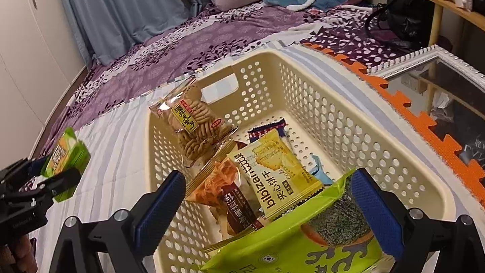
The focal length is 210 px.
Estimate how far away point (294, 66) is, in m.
0.231
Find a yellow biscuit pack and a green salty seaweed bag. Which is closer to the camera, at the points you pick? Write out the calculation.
Yellow biscuit pack: at (281, 183), depth ≈ 16.7 cm
Green salty seaweed bag: at (318, 246), depth ≈ 12.1 cm
Comparison: 12.1 < 16.7
Answer: green salty seaweed bag
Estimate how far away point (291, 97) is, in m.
0.275
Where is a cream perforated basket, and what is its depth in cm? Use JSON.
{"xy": [326, 127], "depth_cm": 21.1}
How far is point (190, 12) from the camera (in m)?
1.336
